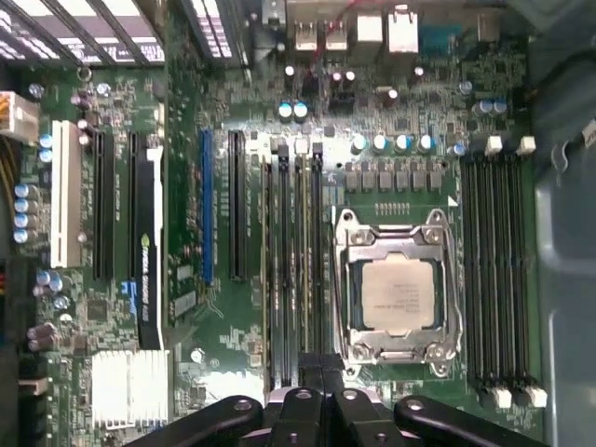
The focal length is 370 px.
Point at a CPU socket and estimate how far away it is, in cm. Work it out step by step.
Location: (396, 309)
Endpoints: (398, 225), (398, 363)
Size in pixels = 363 - 225 = 138 px
Physical size: about 8.3 cm
Distance from the camera = focal length * physical size / size in pixels = 370 * 8.3 / 138 = 22.3 cm
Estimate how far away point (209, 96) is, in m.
0.231
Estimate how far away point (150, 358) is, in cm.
21.5
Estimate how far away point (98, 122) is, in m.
0.228
